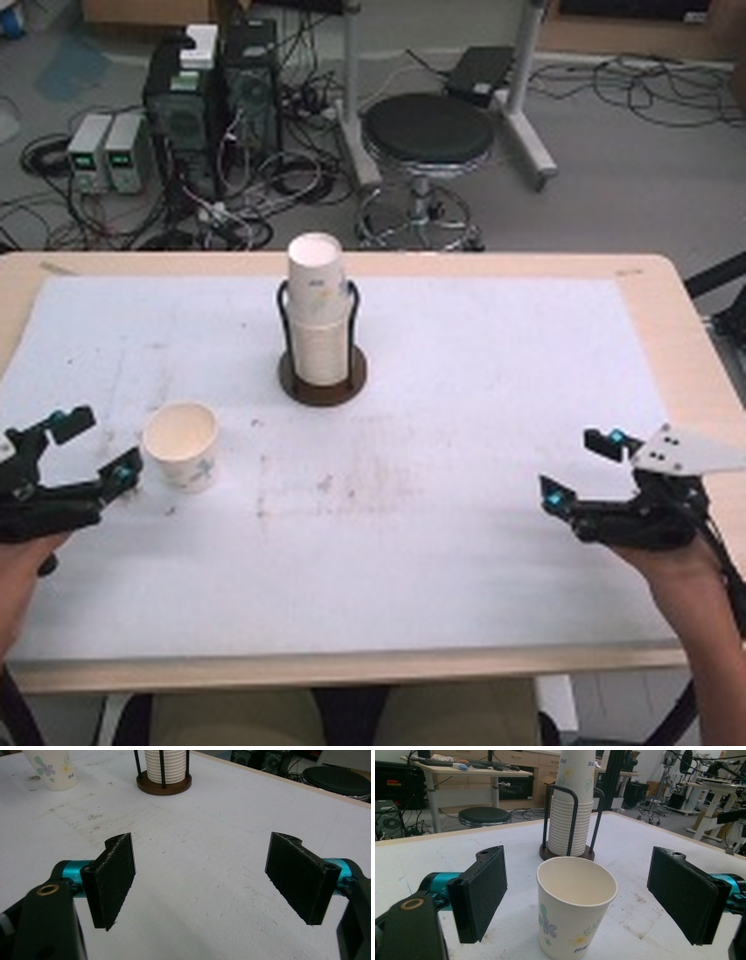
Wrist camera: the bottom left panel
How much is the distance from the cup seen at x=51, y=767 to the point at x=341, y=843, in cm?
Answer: approx. 46.0 centimetres
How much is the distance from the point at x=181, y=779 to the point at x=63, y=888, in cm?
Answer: approx. 32.7 centimetres
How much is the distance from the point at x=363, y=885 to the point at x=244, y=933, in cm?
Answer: approx. 11.7 centimetres
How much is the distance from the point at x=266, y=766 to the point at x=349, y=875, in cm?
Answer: approx. 181.6 centimetres
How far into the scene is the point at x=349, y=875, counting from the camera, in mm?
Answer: approx. 78 millimetres
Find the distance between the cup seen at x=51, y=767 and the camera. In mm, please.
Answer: approx. 317 millimetres
